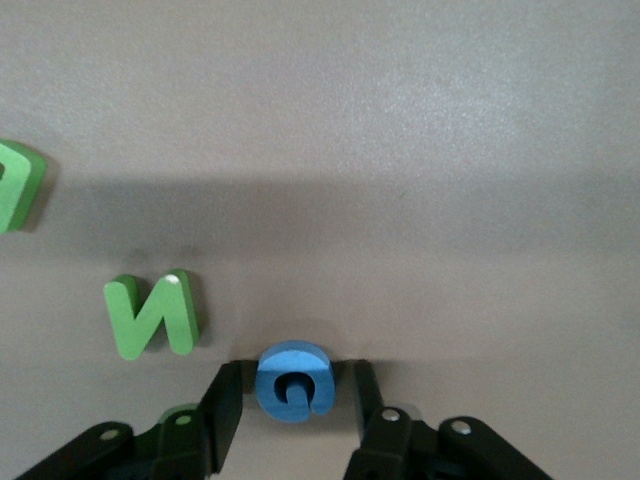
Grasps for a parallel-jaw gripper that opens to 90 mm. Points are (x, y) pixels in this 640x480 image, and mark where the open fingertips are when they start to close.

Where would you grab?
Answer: [[91, 318], [223, 302]]

